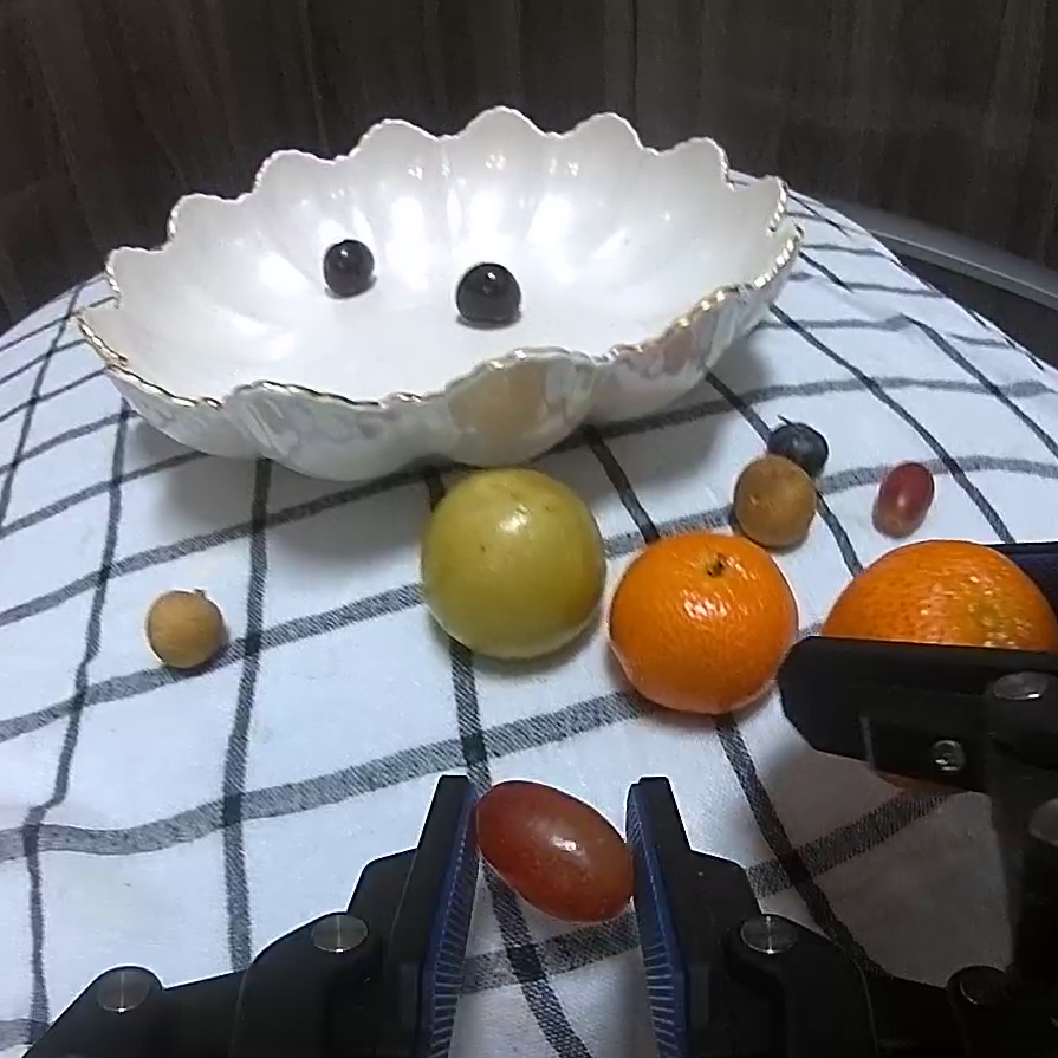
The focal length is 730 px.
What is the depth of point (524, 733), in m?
0.178
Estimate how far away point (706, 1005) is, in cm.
6.9
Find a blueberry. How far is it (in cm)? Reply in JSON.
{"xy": [346, 260], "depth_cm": 31.1}
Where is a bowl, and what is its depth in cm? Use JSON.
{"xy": [649, 260], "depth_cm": 31.5}
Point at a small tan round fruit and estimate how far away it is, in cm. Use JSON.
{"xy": [182, 623], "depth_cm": 18.6}
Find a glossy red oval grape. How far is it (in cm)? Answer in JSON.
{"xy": [544, 842], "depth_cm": 11.1}
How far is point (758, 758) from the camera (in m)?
0.170
